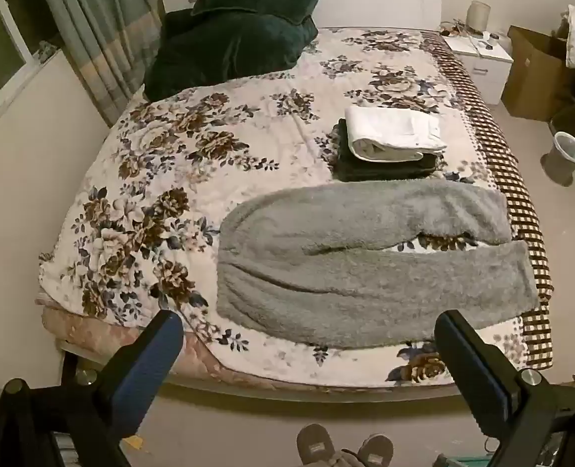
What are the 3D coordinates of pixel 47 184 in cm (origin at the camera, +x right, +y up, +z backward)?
(-112.3, 21.4, -107.7)

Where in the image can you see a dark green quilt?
(231, 34)

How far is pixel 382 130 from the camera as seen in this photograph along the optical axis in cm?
80.4

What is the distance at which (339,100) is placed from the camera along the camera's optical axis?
3.661 ft

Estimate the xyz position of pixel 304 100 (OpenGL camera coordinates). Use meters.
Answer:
(0.063, 0.534, -1.143)

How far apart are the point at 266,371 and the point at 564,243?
1617mm

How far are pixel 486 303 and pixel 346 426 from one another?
0.68 meters

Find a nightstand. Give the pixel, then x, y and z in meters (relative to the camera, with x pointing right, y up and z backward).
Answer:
(485, 58), at (1.166, 1.041, -1.311)

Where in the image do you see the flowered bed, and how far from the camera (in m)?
(167, 163), 1.062 m

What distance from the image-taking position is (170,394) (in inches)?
42.51

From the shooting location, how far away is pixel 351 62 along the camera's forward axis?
4.144 feet

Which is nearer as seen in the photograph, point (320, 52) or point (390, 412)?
point (390, 412)

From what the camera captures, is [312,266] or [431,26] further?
[431,26]

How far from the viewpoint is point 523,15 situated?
117.6cm

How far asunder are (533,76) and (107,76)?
254.2 cm

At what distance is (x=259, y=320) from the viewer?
2.451 feet

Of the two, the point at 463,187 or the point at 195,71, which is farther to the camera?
the point at 195,71

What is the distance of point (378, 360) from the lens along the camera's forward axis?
2.191ft

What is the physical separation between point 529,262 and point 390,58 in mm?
1131

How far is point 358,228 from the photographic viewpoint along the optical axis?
0.80 m
